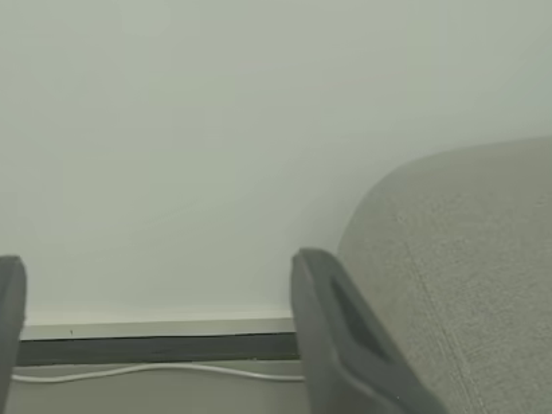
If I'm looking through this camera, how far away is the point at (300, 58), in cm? About 66.5 cm.
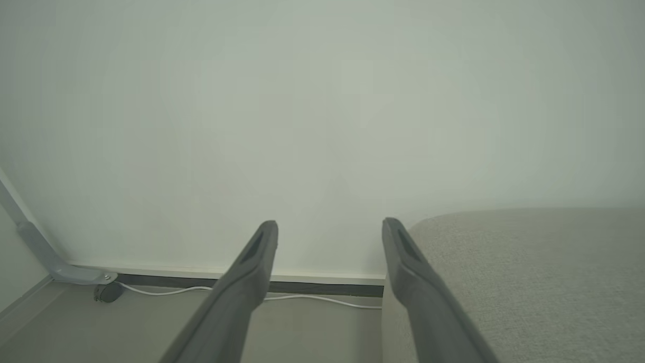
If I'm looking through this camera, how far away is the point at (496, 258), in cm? About 27.1 cm.
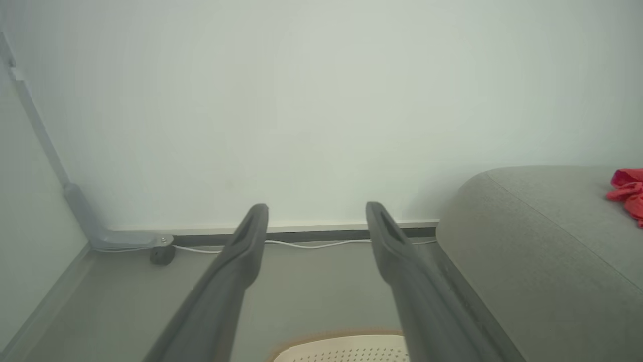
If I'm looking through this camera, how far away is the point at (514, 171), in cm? About 58.1 cm.
